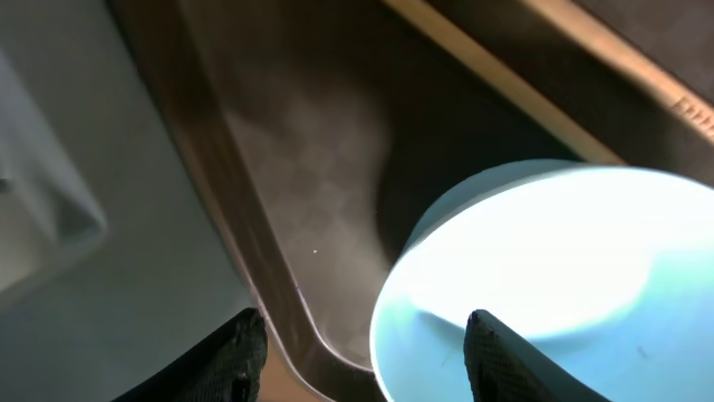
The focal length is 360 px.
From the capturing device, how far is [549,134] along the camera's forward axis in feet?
0.42

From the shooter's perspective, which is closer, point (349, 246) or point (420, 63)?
point (420, 63)

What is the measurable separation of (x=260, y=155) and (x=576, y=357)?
0.497 ft

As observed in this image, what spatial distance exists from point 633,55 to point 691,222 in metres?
0.06

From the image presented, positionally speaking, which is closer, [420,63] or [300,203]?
[420,63]

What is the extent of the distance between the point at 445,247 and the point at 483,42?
73 mm

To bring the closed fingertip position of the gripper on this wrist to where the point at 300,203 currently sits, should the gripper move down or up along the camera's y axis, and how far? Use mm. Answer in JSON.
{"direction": "up", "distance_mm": 33}

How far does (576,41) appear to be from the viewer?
4.59 inches

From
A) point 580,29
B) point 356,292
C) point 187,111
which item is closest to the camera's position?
point 580,29

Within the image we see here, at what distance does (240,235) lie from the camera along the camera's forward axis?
0.15 metres

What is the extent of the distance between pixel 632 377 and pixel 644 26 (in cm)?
12.3

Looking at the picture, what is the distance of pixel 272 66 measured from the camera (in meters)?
0.13

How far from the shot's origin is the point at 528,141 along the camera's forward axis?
0.13 m

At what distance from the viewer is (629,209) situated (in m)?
0.12

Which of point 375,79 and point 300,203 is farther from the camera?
point 300,203

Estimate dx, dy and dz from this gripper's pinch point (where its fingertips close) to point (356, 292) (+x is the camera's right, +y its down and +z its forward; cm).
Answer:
(-0.1, 0.7, 7.0)

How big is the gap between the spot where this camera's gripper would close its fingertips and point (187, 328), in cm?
6.8

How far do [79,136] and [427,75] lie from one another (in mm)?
110

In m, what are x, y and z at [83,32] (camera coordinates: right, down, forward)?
(-0.086, -0.052, 0.111)

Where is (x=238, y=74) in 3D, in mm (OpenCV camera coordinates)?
(-45, -47, 134)

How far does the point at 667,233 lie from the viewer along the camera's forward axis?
0.398 ft

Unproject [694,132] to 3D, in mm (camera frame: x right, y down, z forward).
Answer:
(115, -24, 123)

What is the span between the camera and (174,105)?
0.442ft

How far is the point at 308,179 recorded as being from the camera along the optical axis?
14.7cm

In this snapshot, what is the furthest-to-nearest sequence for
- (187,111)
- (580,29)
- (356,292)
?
(356,292)
(187,111)
(580,29)

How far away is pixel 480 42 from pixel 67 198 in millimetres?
133

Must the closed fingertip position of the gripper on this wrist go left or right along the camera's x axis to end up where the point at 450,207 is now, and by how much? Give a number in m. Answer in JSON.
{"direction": "right", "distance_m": 0.032}
